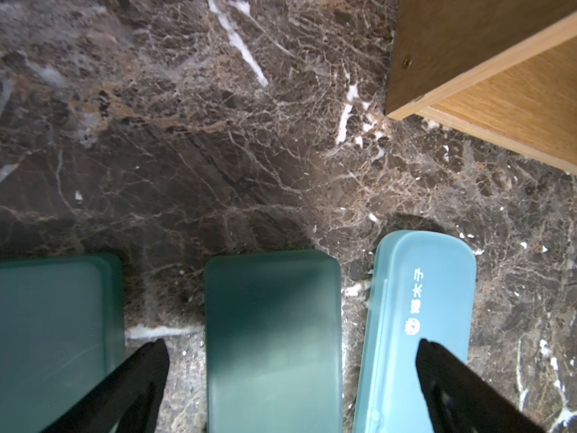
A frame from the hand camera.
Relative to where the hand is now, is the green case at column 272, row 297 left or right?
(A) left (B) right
(A)
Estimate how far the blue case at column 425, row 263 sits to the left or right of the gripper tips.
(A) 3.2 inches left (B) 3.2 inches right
(B)
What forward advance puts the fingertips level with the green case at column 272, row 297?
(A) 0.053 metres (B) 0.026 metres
(B)
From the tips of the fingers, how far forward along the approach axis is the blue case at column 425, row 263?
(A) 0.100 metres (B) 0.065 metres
(B)
